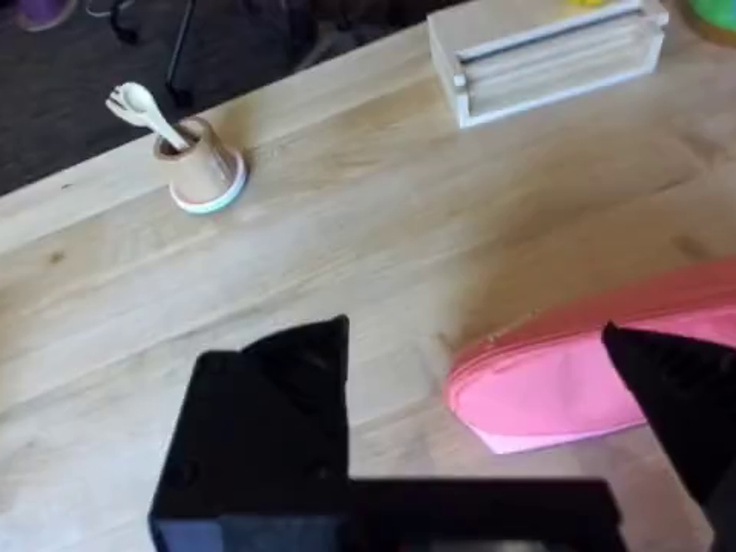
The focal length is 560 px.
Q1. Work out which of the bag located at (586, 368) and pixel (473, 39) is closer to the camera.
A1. the bag located at (586, 368)

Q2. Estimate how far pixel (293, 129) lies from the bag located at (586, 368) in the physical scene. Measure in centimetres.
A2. ~35.7 cm

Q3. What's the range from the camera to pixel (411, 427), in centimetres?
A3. ~40.8 cm

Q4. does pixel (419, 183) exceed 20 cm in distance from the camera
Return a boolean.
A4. true

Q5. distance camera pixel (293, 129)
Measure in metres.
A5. ~0.549 m

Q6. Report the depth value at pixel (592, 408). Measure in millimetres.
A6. ~348 mm

